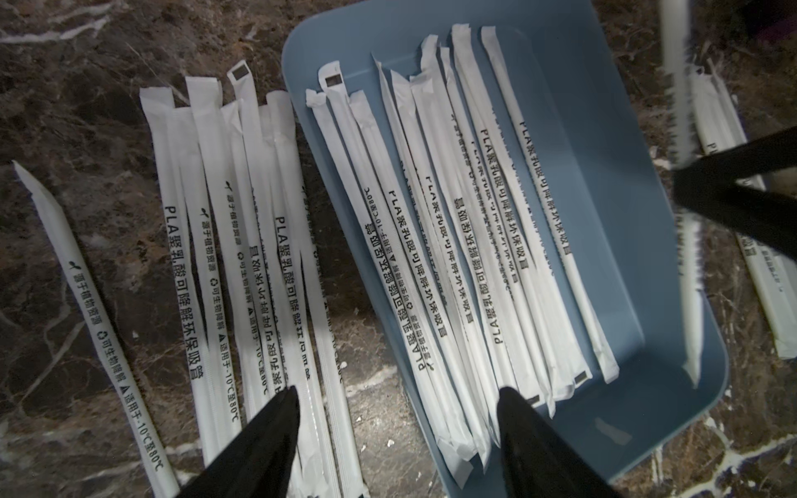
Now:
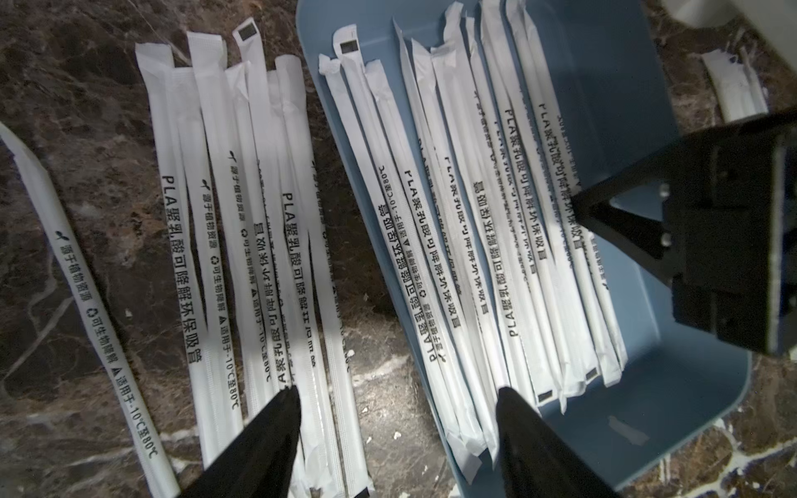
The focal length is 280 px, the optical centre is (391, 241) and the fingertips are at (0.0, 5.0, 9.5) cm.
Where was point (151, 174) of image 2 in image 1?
[155, 205]
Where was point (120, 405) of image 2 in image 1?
[128, 421]
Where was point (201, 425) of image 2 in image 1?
[203, 437]
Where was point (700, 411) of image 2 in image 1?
[686, 407]
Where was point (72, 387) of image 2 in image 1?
[84, 405]
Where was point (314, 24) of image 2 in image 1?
[300, 62]
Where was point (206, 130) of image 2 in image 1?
[204, 163]
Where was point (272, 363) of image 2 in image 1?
[268, 377]
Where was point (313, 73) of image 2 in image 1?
[298, 107]
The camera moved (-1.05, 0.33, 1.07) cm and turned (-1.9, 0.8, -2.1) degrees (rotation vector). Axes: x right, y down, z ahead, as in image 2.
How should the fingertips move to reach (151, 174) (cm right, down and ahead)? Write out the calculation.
Match in image 1: (155, 205)
Lens distortion: small, but non-square pixels can throw off triangulation
Depth by eye ≈ 14.6 cm
Right of the camera ≈ -12.6 cm
Down from the camera ≈ -3.3 cm
Offset = (right, down, depth) - fingertips = (-12.6, -3.3, 14.6) - (0.0, 5.0, 9.5) = (-12.6, -8.3, 5.1) cm
Between the fingers? no
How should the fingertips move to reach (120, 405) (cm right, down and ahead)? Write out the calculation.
Match in image 1: (128, 421)
Lens distortion: small
Corrected for the turn = (128, 421) rotated by (1.9, -0.8, 2.1) degrees = (120, 401)
Disparity in y = 401 - 405 = -4 px, too small to triangulate
Depth by eye ≈ 14.0 cm
Right of the camera ≈ -13.6 cm
Down from the camera ≈ 7.7 cm
Offset = (right, down, depth) - fingertips = (-13.6, 7.7, 14.0) - (0.0, 5.0, 9.5) = (-13.6, 2.7, 4.5) cm
Between the fingers? no
